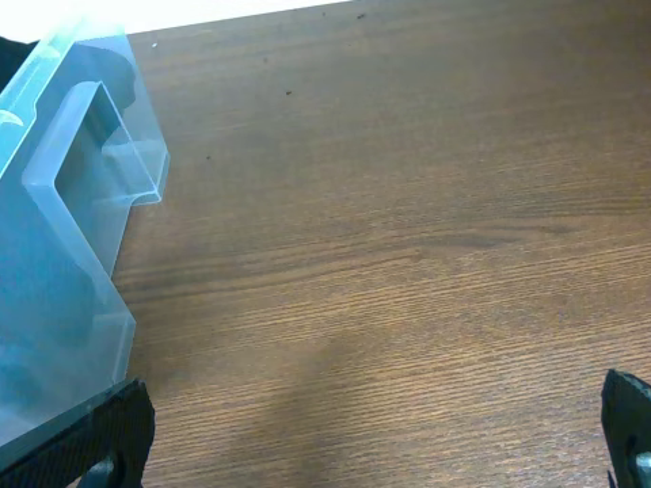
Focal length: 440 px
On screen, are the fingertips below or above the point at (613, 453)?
above
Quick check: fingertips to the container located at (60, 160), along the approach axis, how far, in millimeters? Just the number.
121
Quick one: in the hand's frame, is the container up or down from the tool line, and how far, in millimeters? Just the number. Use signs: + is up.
23
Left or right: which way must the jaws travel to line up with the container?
left
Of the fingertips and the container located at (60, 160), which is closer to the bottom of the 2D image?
the fingertips
